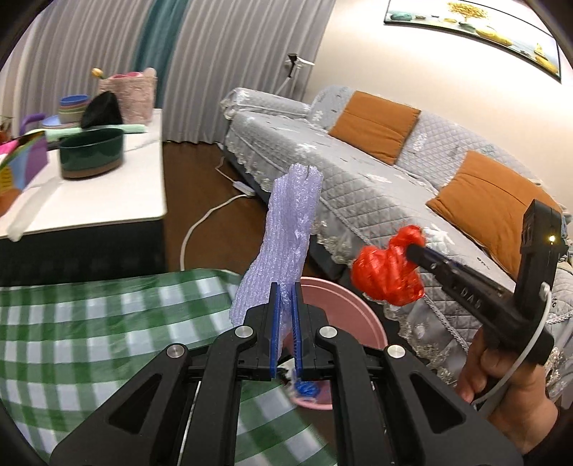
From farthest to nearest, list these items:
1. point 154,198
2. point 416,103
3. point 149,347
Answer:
point 416,103 → point 154,198 → point 149,347

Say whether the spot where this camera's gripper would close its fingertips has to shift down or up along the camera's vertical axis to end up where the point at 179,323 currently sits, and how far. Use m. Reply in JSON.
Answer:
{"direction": "down", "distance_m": 0.075}

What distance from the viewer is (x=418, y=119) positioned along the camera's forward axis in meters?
1.003

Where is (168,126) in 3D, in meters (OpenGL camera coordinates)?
(-1.080, 0.978, -1.624)

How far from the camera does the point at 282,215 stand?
0.459 feet

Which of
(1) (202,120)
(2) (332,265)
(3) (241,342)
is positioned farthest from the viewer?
(1) (202,120)

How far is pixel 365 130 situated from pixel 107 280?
53.36 inches

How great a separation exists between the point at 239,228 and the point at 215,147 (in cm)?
130.3

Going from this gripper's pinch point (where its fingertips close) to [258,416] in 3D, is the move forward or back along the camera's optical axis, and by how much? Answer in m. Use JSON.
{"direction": "forward", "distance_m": 0.037}

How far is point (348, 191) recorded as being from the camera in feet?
2.134

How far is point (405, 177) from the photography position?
92.9cm

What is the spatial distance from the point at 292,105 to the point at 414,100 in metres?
0.961

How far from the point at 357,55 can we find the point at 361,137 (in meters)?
0.972

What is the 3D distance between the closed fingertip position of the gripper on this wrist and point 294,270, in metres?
0.015

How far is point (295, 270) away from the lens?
0.416ft

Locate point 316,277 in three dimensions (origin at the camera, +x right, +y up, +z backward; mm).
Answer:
(114, -166, -832)

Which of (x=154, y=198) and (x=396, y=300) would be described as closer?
(x=396, y=300)

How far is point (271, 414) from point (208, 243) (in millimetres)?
725

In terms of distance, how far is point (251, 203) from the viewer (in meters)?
1.172

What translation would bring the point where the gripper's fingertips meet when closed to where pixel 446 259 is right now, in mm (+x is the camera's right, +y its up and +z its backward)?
(145, 11, -30)

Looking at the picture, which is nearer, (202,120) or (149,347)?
(149,347)

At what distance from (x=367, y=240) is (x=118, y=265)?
59.1 cm

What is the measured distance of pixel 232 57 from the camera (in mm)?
1483

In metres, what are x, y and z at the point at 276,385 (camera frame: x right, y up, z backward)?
(-0.012, -0.169, -0.204)

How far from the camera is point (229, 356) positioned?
0.062 metres

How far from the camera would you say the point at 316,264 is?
89.0cm
